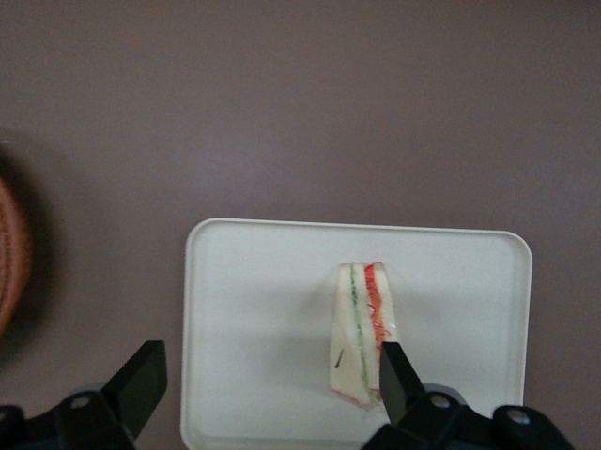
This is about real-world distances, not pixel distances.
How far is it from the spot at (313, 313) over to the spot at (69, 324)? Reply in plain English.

distance from the spot at (313, 313) to the spot at (69, 324) is roughly 26.9 cm

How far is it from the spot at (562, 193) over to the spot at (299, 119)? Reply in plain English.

distance from the spot at (562, 193) to the spot at (299, 119) is roughly 30.6 cm

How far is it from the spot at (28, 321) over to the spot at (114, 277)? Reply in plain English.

distance from the spot at (28, 321) to the spot at (114, 277) is roughly 10.4 cm

